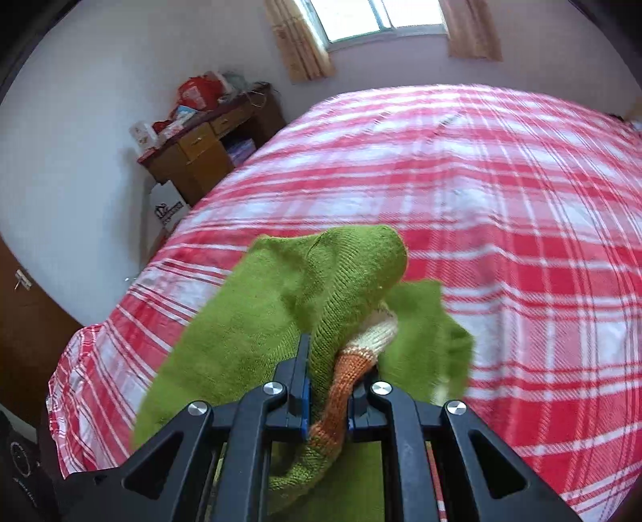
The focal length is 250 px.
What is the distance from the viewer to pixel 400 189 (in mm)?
311

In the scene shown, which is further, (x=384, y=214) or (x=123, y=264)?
(x=123, y=264)

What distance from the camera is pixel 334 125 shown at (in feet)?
2.02

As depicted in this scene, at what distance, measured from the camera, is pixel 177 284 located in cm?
33.9

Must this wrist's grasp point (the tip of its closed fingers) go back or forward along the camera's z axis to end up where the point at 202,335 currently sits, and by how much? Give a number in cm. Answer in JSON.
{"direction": "forward", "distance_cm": 7.3}

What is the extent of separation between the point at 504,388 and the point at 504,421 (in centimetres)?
2.6

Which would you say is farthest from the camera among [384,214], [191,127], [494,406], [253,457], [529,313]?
[191,127]

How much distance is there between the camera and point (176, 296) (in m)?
0.32

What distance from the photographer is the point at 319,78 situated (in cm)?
152.3

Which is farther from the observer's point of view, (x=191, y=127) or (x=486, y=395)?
(x=191, y=127)

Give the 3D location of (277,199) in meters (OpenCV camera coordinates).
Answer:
(-0.078, -0.129, 0.397)

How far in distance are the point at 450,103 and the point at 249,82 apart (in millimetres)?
2047

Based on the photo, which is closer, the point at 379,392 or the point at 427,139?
the point at 379,392

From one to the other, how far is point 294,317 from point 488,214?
0.23m

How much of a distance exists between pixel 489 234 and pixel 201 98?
2.23 meters

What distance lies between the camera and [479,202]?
23.8 centimetres

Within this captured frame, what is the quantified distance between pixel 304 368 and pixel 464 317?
0.15 metres

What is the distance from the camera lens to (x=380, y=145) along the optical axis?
1.389 ft

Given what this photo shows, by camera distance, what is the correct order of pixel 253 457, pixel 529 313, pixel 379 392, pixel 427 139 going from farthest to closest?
pixel 427 139 > pixel 529 313 > pixel 379 392 > pixel 253 457

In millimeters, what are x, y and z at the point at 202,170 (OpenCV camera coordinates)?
(-795, -692, 1375)

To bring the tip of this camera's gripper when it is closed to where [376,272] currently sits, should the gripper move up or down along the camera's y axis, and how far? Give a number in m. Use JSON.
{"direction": "up", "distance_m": 0.038}

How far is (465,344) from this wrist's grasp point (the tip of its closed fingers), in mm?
109

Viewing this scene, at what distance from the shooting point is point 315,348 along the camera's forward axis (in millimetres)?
98

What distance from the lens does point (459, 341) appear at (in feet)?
0.52

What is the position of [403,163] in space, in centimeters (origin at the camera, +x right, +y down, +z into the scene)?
(12.8, -18.1, 35.4)

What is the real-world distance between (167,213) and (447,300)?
197.6 cm

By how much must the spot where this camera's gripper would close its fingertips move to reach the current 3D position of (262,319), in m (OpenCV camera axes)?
(-0.050, -0.003, 0.060)
